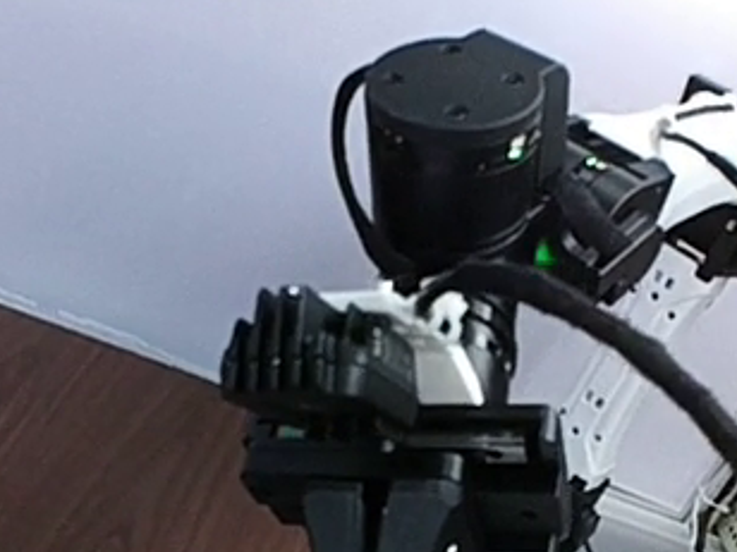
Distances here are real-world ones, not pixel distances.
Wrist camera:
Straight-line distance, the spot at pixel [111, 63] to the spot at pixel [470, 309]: 24.7 inches.
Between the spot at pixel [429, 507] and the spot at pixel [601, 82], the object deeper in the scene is the spot at pixel [601, 82].
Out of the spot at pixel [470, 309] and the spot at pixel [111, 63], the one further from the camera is the spot at pixel [111, 63].
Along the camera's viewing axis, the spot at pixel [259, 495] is 9.7 inches out.
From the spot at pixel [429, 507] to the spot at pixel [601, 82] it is 23.1 inches.
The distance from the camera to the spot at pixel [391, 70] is 10.2 inches.
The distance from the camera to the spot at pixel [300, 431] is 9.7 inches.
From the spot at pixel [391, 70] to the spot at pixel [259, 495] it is 5.7 inches.
